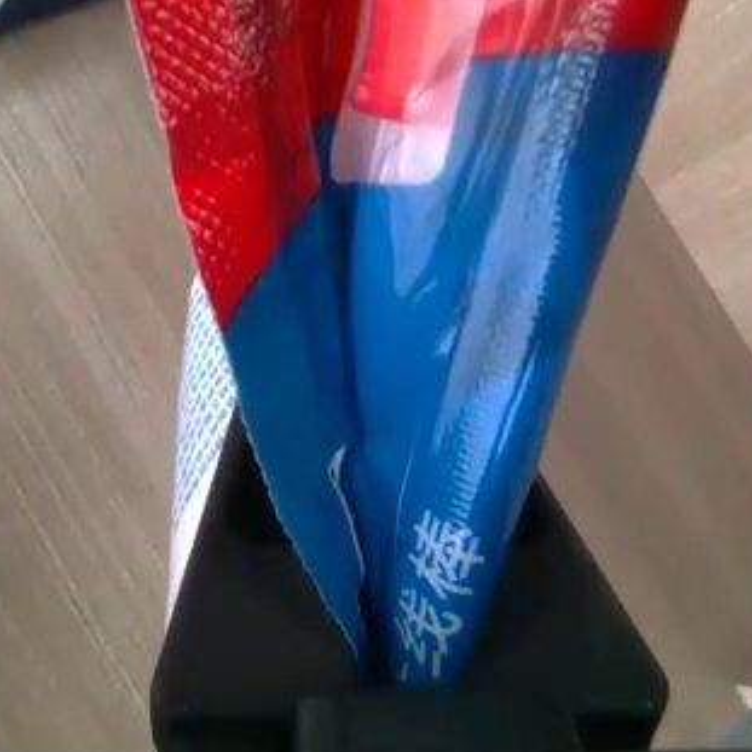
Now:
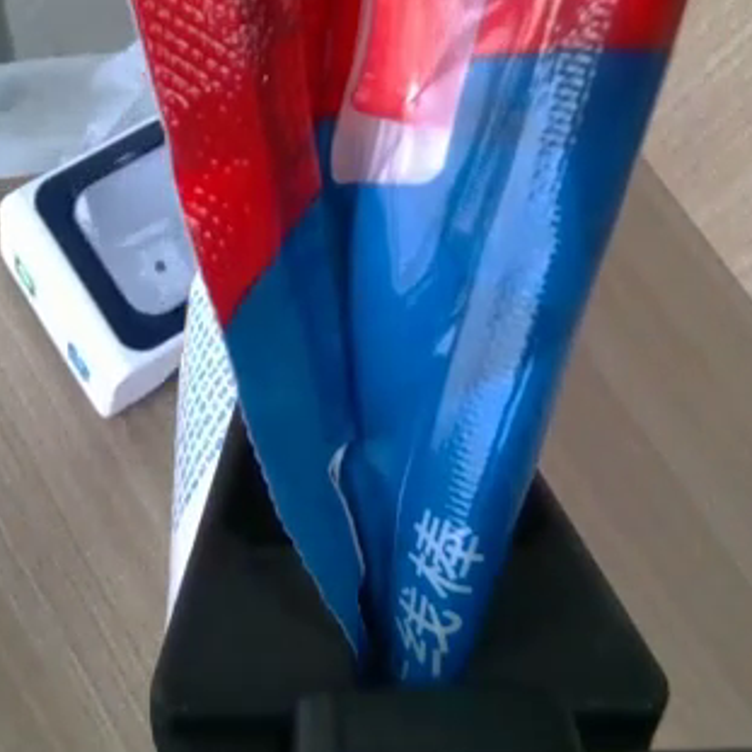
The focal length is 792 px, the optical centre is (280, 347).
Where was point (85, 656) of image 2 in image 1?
out of view
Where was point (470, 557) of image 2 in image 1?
on the gripper
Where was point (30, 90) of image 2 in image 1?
out of view
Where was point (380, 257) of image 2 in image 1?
on the gripper
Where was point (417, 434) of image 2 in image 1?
on the gripper
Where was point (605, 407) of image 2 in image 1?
hidden
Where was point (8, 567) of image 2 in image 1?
out of view
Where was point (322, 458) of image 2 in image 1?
on the gripper
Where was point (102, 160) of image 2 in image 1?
out of view
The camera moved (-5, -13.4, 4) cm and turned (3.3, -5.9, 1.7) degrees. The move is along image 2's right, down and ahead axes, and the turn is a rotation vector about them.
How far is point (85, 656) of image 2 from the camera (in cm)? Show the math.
In image 1: out of view, so can't triangulate
Depth by eye ≈ 31.2 cm
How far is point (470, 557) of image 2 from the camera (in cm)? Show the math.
In image 1: it moves with the camera, so can't triangulate
Depth by eye ≈ 6.8 cm
